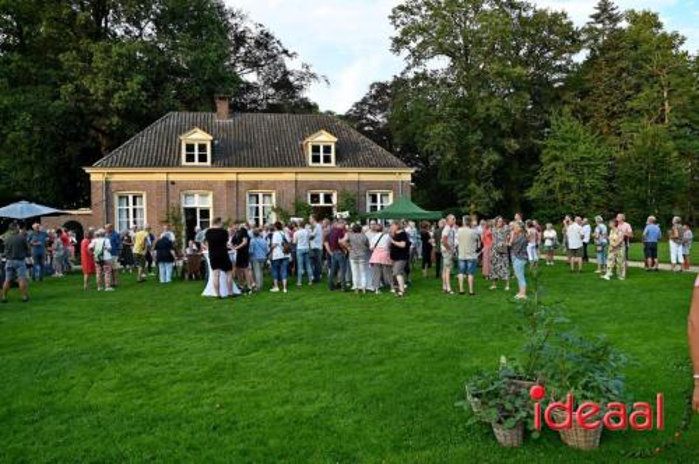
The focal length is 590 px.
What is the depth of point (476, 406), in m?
5.086
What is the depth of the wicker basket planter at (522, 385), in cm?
501.2
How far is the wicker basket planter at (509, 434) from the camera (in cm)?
485.9
